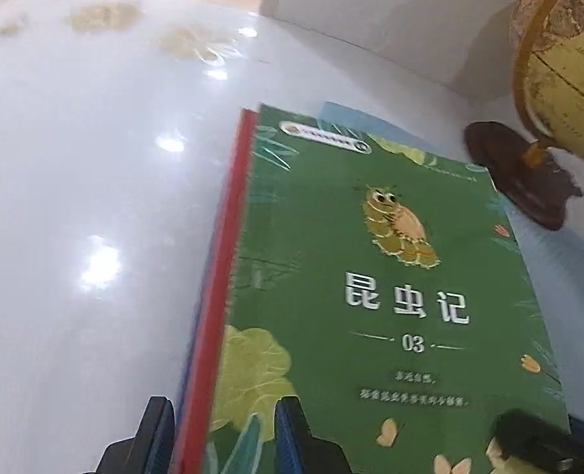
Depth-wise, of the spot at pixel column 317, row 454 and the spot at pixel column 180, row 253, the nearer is the spot at pixel column 317, row 454.
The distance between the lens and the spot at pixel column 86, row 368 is 15.2 cm.
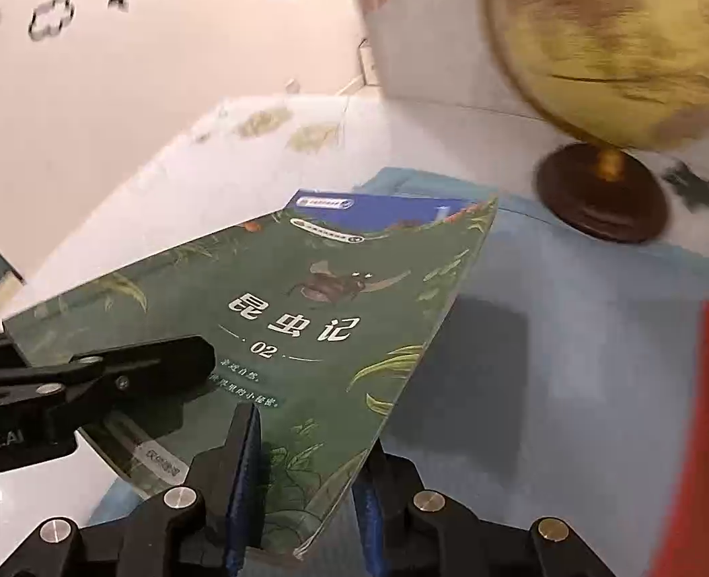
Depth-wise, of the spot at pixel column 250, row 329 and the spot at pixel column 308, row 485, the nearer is the spot at pixel column 308, row 485.
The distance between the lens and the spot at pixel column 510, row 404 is 22.2 cm.
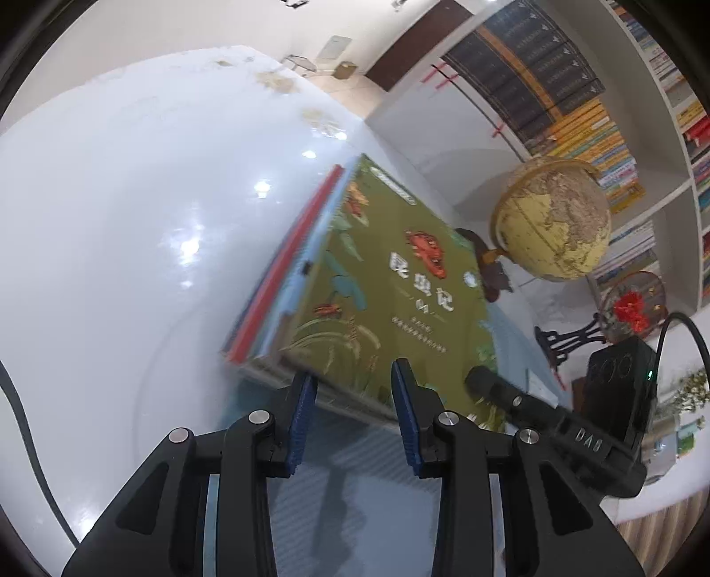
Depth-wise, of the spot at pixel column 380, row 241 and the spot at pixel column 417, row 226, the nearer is the spot at pixel column 380, row 241.
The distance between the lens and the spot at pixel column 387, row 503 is 16.0 cm.
